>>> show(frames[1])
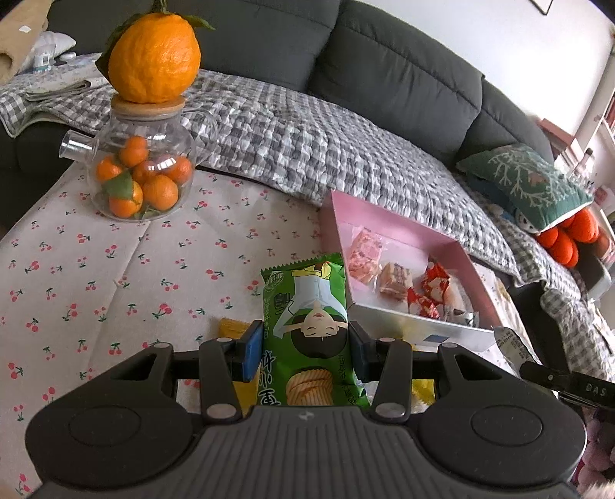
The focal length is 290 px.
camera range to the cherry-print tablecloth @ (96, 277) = 21 cm.
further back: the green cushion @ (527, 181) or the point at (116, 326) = The green cushion @ (527, 181).
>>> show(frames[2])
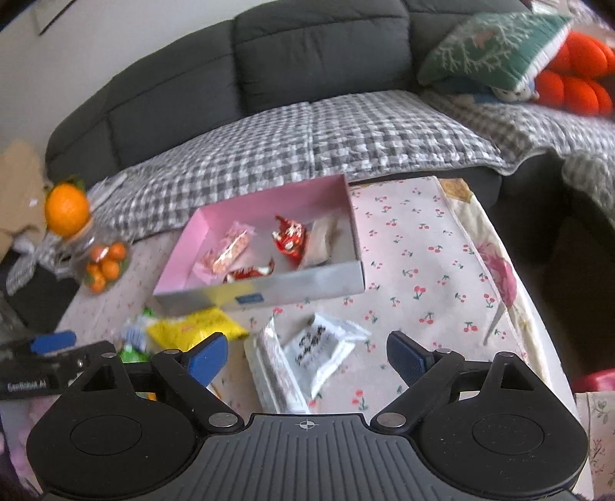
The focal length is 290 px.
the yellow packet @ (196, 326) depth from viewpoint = 26 cm.
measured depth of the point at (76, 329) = 40 cm.
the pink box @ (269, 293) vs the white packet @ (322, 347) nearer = The white packet.
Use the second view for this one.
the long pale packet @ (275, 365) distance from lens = 23 cm.
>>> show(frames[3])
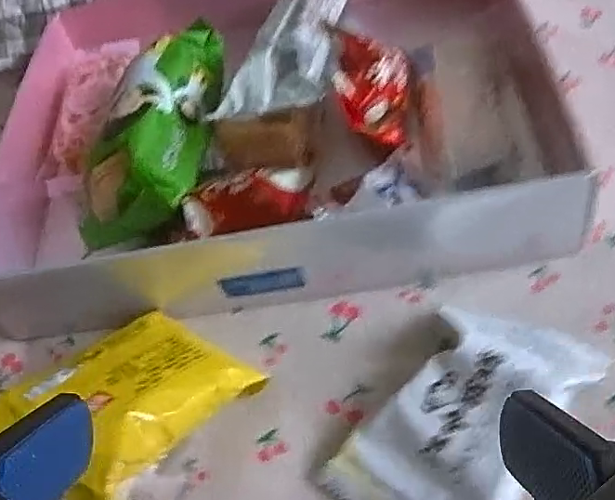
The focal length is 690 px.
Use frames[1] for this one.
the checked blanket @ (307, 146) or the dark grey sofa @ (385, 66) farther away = The dark grey sofa.
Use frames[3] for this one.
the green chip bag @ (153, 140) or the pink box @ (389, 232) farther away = The green chip bag.
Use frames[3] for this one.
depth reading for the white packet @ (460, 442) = 21 cm.
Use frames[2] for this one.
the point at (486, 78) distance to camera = 43 cm.
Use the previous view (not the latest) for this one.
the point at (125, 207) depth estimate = 53 cm.
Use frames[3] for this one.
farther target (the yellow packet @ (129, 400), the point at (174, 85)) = The point at (174, 85).
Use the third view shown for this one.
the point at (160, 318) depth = 26 cm.
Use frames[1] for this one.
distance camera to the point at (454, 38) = 76 cm.
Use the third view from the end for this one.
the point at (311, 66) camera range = 73 cm.
